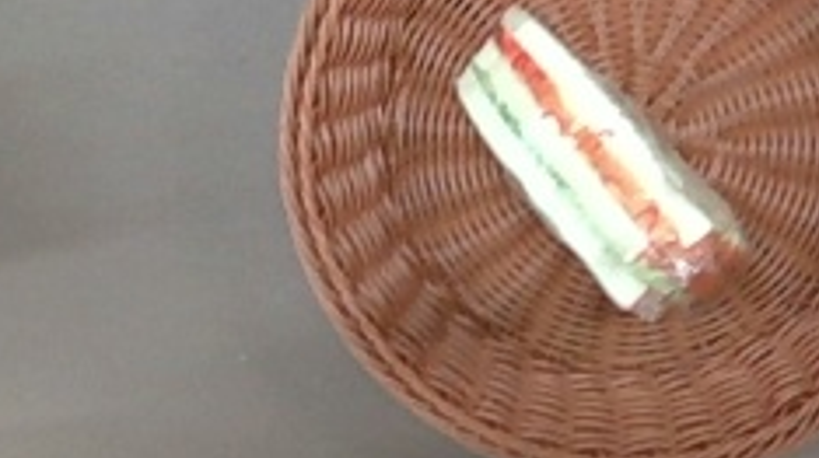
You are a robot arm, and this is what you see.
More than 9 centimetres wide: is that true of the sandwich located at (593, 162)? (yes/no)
No.
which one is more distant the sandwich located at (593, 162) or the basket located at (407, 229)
Farther: the basket
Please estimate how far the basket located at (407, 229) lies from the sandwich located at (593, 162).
About 12.5 centimetres apart.
